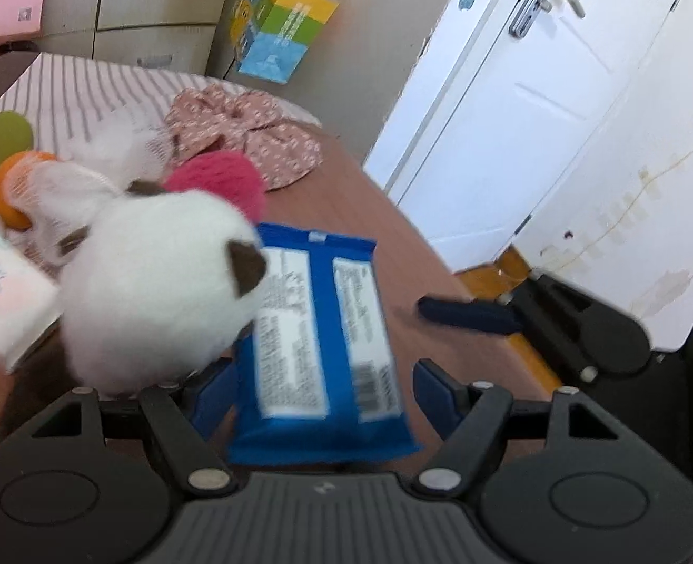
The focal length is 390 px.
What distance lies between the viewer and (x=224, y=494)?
54 millimetres

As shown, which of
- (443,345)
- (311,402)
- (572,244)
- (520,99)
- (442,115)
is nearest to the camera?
(311,402)

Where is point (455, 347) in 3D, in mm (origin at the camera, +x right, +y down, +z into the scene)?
(67, 40, 235)

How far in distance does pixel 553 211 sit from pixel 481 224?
0.399m

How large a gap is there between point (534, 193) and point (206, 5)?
3.817ft

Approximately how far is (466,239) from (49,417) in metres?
1.219

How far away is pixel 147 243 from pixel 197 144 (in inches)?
4.95

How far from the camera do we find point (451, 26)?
0.483m

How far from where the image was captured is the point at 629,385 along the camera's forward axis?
0.143 meters

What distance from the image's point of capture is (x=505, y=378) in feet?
0.770

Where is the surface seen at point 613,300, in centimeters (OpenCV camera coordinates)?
(99.5, 7.3, 121.7)

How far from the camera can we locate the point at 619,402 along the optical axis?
0.457 ft

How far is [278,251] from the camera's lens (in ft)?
0.649

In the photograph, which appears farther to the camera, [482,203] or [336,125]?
[482,203]

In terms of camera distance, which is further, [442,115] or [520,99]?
[520,99]

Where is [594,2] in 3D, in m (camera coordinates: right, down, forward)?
(0.553, -0.593, 0.554)

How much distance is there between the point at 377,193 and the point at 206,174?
0.534 ft

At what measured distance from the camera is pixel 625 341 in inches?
6.17

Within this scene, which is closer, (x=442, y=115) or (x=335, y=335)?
(x=335, y=335)

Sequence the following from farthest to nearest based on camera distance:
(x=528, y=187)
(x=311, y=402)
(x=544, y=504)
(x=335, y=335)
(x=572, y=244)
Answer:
(x=572, y=244), (x=528, y=187), (x=335, y=335), (x=311, y=402), (x=544, y=504)

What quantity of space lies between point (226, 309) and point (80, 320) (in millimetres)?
51

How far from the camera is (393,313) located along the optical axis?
23.1 cm

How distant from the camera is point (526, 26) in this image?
532mm
